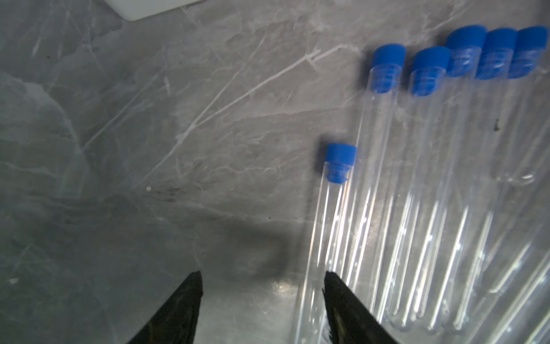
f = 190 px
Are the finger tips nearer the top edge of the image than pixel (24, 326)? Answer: yes
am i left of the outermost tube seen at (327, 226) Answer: yes
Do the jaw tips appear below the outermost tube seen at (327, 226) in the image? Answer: yes
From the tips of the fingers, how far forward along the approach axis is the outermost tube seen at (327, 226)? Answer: 1.1 in
